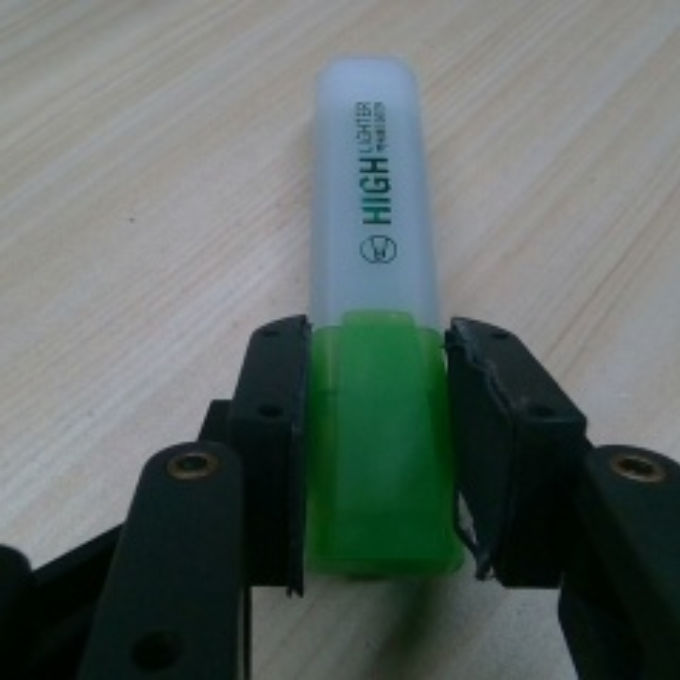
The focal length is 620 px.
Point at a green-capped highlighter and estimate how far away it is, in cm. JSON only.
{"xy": [381, 460], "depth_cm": 8.7}
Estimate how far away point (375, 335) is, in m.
0.096
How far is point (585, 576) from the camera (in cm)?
7.3
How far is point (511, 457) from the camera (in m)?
0.074
